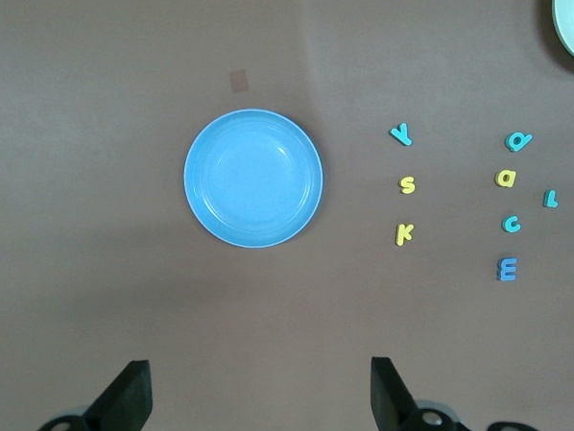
[INFO] fingertip plane to the blue plate @ x=251, y=163 (inches): 15.4
[INFO] the blue plate @ x=251, y=163 left or right of hand: left
[INFO] Wrist camera up/down from the gripper's centerline toward the blue plate @ x=251, y=163: up
